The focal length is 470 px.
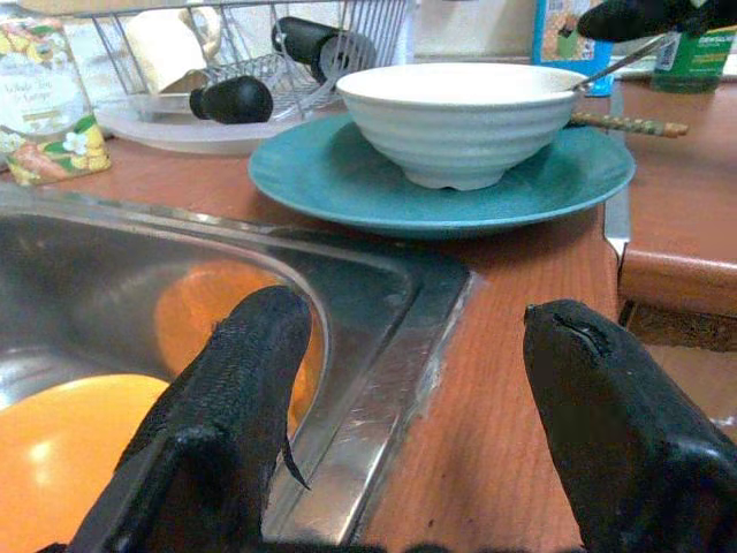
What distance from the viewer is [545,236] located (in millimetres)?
266

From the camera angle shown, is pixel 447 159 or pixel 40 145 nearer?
pixel 447 159

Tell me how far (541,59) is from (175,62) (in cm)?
45.1

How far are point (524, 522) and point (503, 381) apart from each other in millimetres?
54

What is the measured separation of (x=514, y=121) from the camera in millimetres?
244

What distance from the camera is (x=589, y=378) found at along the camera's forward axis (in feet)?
0.24

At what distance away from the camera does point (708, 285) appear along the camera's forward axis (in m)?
0.26

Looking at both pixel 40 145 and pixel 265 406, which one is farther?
pixel 40 145

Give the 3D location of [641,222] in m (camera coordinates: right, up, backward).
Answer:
(0.166, 0.034, -0.285)

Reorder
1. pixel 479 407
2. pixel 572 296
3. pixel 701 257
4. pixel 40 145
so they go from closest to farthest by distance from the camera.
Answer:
pixel 479 407, pixel 572 296, pixel 701 257, pixel 40 145

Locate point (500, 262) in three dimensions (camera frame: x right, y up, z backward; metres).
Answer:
(0.068, 0.008, -0.246)

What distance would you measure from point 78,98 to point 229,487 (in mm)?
437

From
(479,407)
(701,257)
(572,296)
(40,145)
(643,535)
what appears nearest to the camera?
(643,535)

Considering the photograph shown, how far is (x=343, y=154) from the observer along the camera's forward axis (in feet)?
1.15

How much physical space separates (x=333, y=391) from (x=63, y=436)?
0.823 ft

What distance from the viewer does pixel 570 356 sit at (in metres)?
0.08

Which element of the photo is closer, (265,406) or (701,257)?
(265,406)

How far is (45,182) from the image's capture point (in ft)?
1.29

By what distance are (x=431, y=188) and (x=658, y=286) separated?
14.7cm

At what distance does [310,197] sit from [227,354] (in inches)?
8.84

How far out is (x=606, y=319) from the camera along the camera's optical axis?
0.281 ft

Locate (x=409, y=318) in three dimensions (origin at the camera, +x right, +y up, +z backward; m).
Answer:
(0.016, -0.018, -0.204)

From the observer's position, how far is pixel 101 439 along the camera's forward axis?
316 mm
